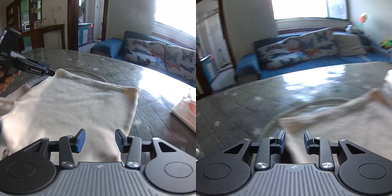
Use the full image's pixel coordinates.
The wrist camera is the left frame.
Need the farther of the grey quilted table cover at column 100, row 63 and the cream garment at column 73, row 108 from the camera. grey quilted table cover
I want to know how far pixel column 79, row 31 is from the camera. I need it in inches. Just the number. 101.2
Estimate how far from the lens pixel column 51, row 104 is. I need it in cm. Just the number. 26.0
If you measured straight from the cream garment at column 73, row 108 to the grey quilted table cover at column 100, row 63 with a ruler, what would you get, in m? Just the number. 0.277
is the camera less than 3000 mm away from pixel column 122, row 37 Yes.
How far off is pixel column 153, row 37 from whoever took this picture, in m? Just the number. 1.409
